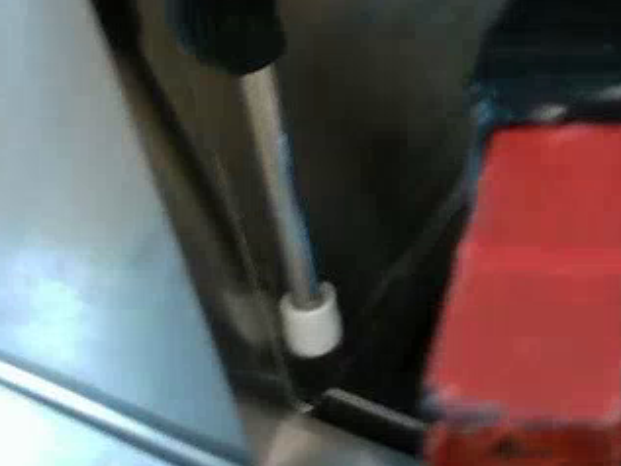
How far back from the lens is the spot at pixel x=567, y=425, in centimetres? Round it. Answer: Depth: 12cm.
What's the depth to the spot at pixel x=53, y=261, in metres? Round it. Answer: Looks like 0.28m.
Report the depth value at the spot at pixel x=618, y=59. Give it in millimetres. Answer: Roughly 157mm.
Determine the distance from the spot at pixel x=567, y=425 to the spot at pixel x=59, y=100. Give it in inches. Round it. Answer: Straight line: 6in.
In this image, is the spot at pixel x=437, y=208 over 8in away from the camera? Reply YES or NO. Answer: YES
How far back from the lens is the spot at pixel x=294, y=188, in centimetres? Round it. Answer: 26cm or so.
